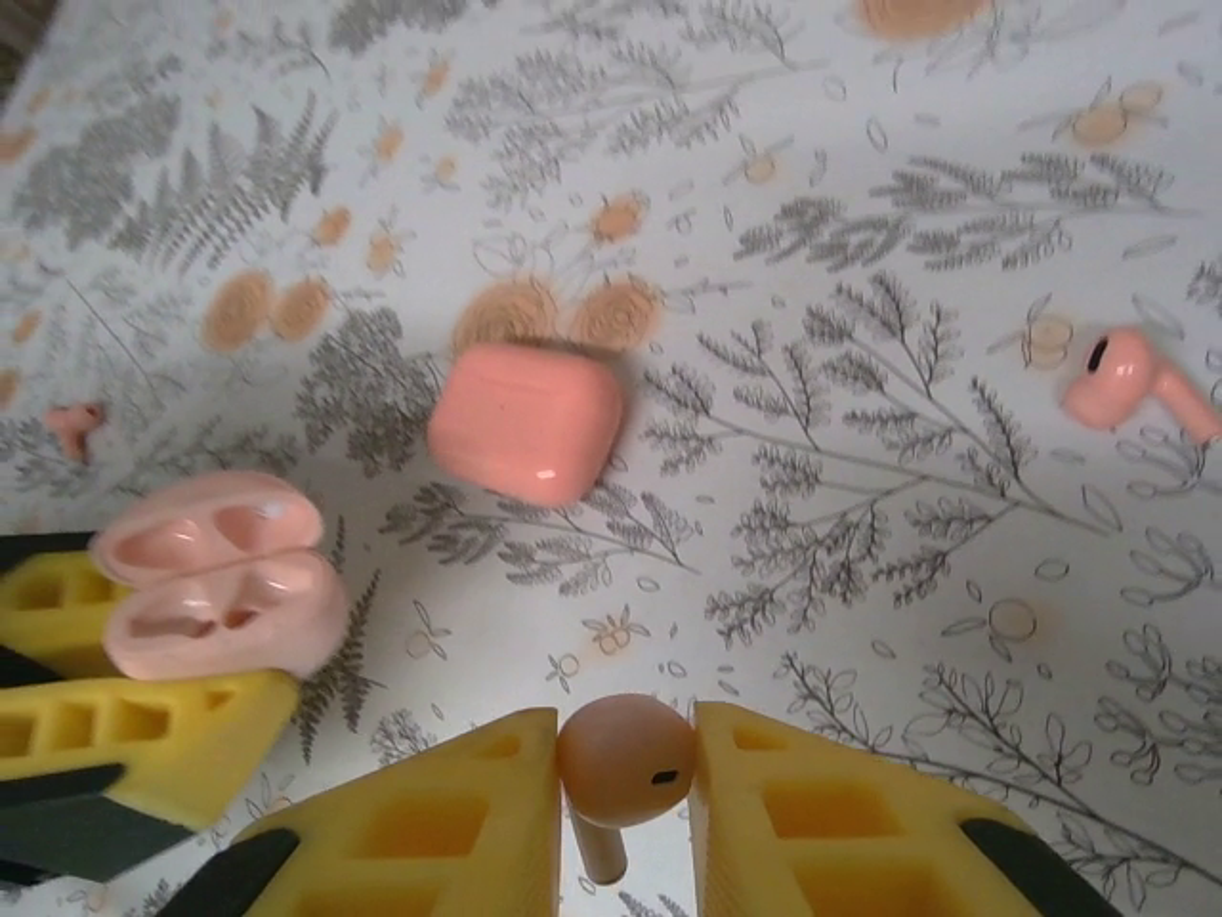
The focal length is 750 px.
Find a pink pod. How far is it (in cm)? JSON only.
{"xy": [235, 593], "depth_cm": 16.6}
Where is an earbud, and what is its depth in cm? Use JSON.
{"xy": [1127, 371], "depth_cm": 15.5}
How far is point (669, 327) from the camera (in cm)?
22.5
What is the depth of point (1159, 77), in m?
0.19
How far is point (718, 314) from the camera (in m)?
0.22
